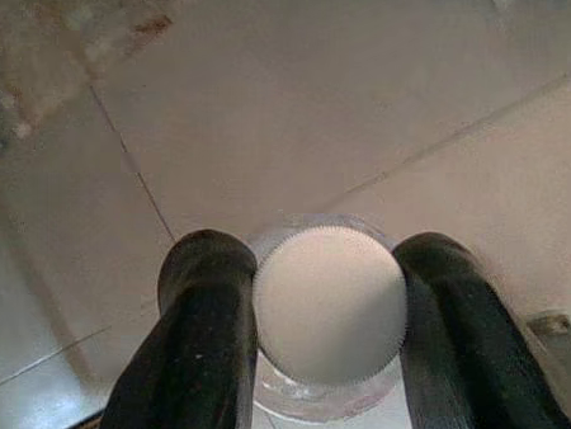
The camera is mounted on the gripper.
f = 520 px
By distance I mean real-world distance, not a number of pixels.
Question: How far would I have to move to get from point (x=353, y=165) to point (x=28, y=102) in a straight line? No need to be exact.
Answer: My estimate is 50 cm.

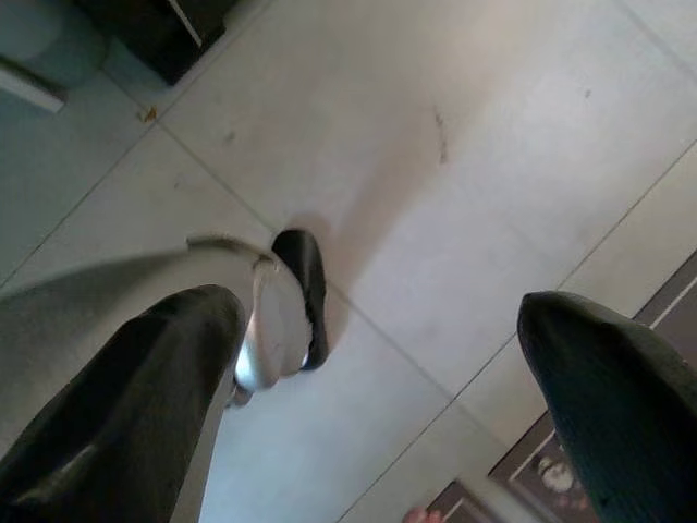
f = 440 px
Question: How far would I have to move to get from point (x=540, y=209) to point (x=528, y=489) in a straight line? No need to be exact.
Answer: My estimate is 40 cm.

